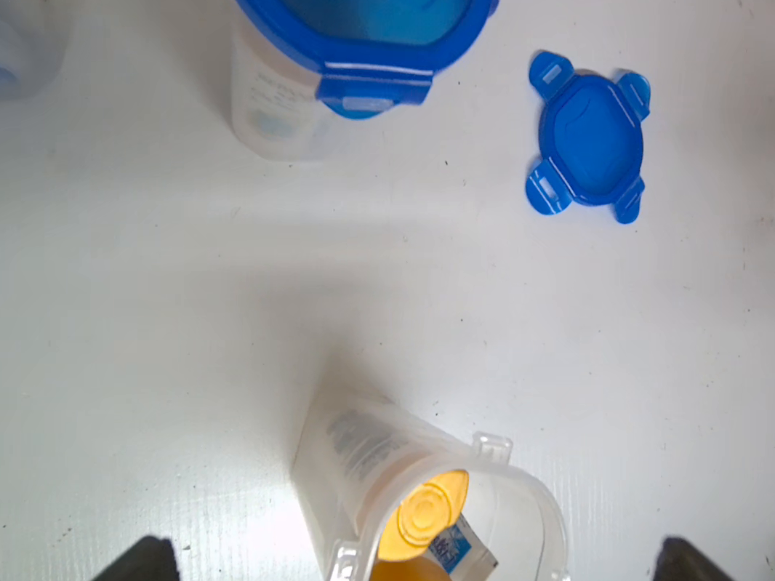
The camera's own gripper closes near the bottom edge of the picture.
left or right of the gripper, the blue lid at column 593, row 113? The blue lid at column 593, row 113? right.
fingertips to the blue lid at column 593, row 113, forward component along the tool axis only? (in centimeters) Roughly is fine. Around 29 cm to go.
